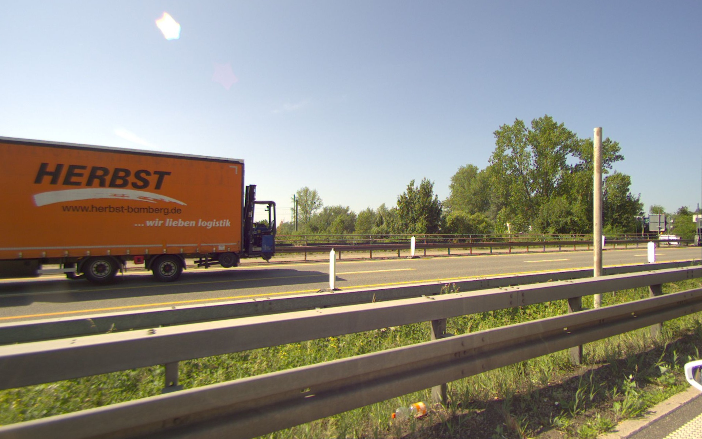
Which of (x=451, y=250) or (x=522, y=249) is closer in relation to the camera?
(x=451, y=250)

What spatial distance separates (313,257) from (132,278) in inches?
354

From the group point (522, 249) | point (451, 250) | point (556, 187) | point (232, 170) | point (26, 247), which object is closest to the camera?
point (26, 247)

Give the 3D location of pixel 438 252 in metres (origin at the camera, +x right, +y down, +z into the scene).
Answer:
(5.38, 1.86, 22.78)

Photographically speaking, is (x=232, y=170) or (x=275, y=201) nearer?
(x=232, y=170)

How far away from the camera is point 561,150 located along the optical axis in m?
53.6

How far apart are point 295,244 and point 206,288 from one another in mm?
4285

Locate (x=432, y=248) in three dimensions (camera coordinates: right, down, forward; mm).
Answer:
(5800, 1834, 26536)

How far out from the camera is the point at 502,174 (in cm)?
6022

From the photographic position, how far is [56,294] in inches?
376

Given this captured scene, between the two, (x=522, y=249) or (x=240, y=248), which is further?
(x=522, y=249)

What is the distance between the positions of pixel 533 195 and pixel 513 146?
8304mm

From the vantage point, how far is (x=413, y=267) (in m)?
15.5

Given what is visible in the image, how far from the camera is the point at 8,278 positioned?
1162cm

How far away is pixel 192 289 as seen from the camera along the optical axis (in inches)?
405

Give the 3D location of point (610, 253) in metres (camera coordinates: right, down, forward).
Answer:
(17.02, 1.98, 23.83)

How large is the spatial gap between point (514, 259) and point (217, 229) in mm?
15128

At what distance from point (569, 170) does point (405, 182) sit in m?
33.3

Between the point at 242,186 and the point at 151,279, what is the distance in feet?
13.5

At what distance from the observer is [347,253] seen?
849 inches

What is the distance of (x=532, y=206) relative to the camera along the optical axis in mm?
55447

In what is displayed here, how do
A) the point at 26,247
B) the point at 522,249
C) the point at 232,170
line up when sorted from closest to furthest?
1. the point at 26,247
2. the point at 232,170
3. the point at 522,249

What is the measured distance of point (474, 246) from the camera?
92.3 ft
